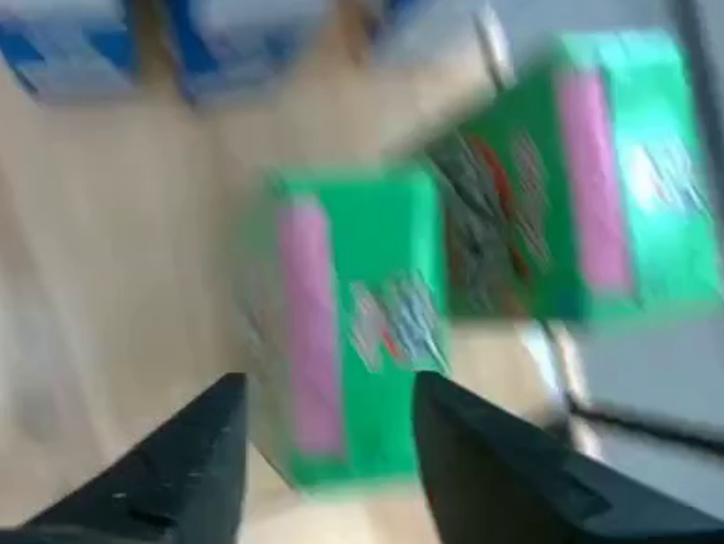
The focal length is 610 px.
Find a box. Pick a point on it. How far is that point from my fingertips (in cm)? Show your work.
Where the fingertips would meet: at (347, 405), depth ≈ 10.9 cm
Box: at (570, 166), depth ≈ 15.1 cm
Ahead = object depth − fingertip depth = 15.1 − 10.9 = 4.2 cm
Right of the fingertips ≈ 6.0 cm
Down from the fingertips ≈ -5.2 cm
Total distance = √(ahead² + right² + down²) = √(4.2² + 6.0² + (-5.2)²) = 9.0 cm
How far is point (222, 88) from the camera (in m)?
0.247
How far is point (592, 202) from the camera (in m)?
0.150
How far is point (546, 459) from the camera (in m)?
0.072
